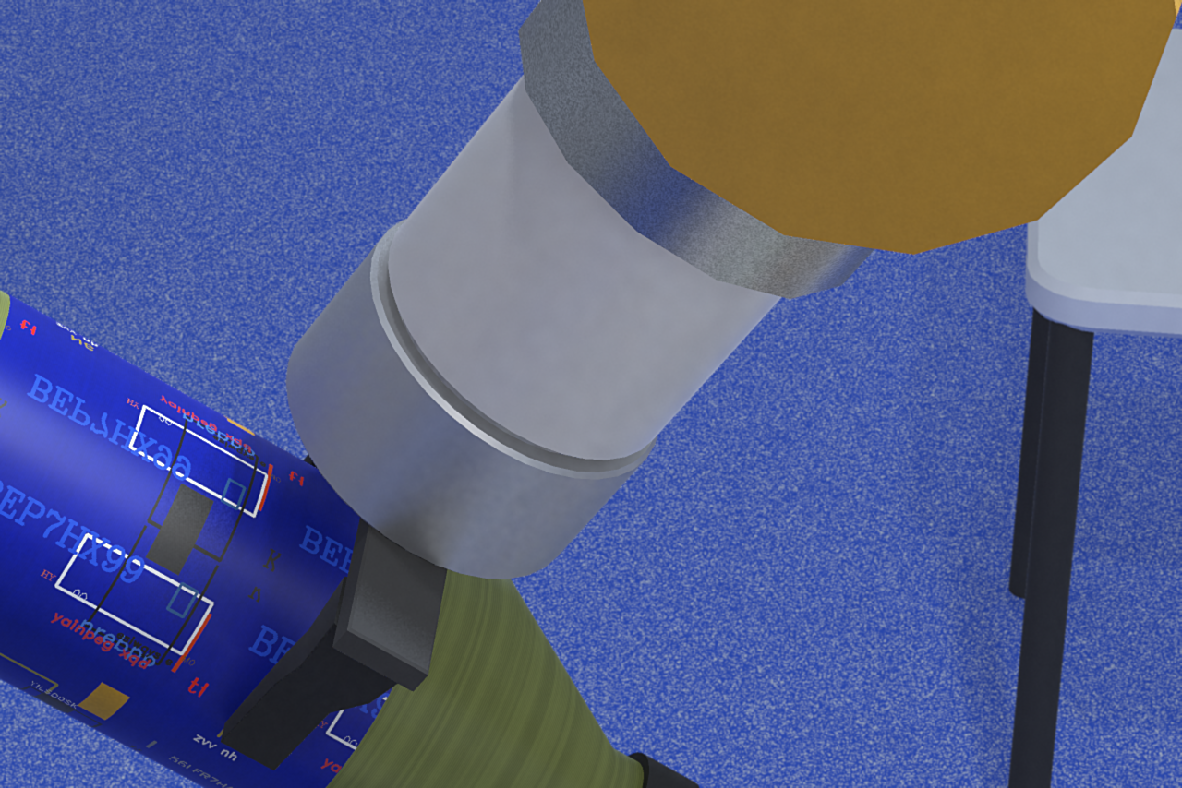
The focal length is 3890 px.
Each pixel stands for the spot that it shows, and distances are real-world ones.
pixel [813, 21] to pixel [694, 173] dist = 34mm
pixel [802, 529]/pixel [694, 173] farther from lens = Pixel [802, 529]
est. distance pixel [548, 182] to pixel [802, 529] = 2351mm
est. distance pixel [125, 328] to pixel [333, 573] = 2557mm
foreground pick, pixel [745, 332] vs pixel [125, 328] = Pixel [745, 332]
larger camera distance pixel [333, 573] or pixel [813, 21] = Pixel [333, 573]
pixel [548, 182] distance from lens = 672mm
